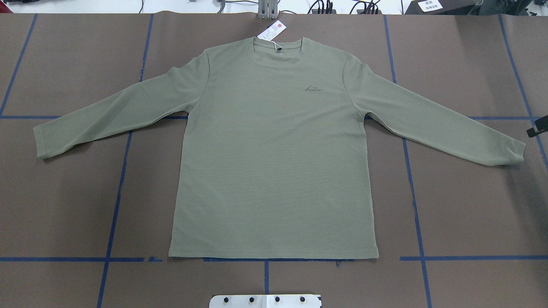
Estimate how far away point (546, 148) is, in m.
0.868
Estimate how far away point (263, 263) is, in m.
0.755
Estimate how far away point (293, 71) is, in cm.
95.8
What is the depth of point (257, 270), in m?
0.750
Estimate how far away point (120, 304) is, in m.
0.712
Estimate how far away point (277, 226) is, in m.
0.785
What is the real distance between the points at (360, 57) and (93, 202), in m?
0.905
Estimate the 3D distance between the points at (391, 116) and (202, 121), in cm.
56.7
